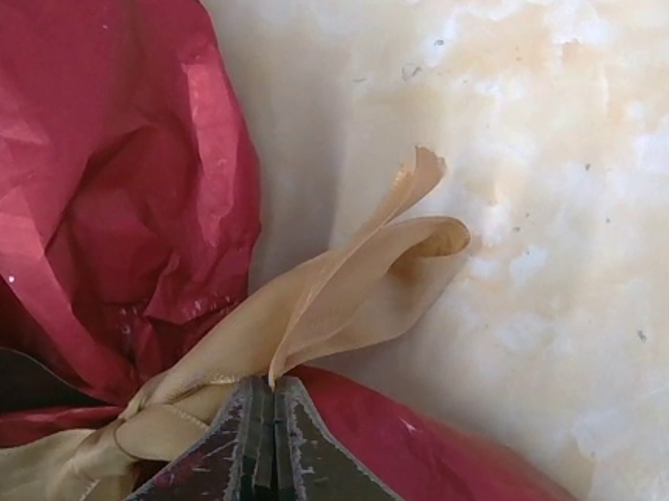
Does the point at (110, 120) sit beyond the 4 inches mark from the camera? Yes
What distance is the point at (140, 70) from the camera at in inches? 6.8
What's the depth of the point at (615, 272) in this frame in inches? 8.1
